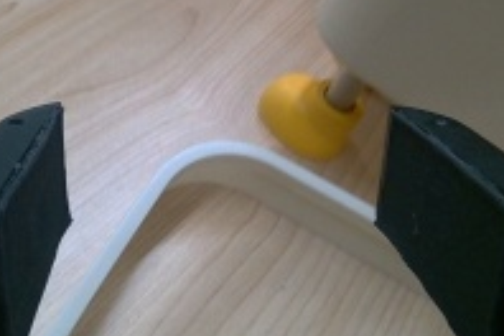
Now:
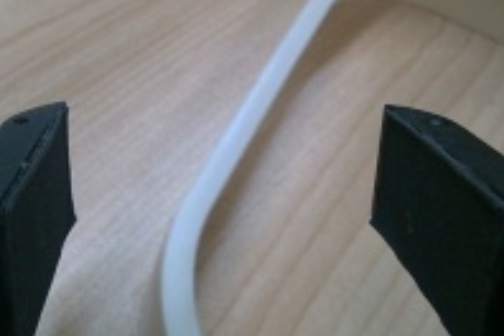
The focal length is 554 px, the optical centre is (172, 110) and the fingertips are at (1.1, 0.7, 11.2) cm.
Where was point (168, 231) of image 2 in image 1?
out of view
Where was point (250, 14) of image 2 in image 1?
[86, 206]
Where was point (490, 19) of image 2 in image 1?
[291, 209]
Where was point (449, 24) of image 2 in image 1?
[261, 208]
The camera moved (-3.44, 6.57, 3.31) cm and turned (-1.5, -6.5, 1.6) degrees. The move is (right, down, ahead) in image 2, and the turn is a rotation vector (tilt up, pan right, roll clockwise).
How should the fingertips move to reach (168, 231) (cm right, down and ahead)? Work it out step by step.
In image 1: out of view, so can't triangulate
Depth by eye ~ 11.1 cm
Right of the camera = (x - centre x) * depth / focal length = (168 - 172) * 11.1 / 554 = -0.1 cm
Down from the camera = (y - centre y) * depth / focal length = (231 - 110) * 11.1 / 554 = 2.4 cm
Offset = (right, down, depth) - fingertips = (-0.1, 2.4, 11.1) - (1.1, 0.7, 11.2) = (-1.2, 1.7, -0.1) cm
Is that point where the fingertips would close? maybe
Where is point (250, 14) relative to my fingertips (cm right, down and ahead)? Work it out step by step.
In image 1: (86, 206)
Lens distortion: small
Without the rotation = (86, 206) rotated by (1.5, 6.5, -1.6) degrees = (152, 192)
Disparity in y = 192 - 14 = 178 px
Pixels from centre = 192 - 110 = 82 px
Depth = (focal length * move down - pixels from centre * move ahead) / disparity = (554 * 6.57 - 82 * 3.31) / 178 = (3639.78 - 271.42) / 178 = 3368.36 / 178 = 18.9 cm
Right of the camera = (x - centre x) * depth / focal length = (250 - 172) * 18.9 / 554 = 2.7 cm
Down from the camera = (y - centre y) * depth / focal length = (14 - 110) * 18.9 / 554 = -3.3 cm
Offset = (right, down, depth) - fingertips = (2.7, -3.3, 18.9) - (1.1, 0.7, 11.2) = (1.6, -4.0, 7.7) cm
Is that point where the fingertips would close? no
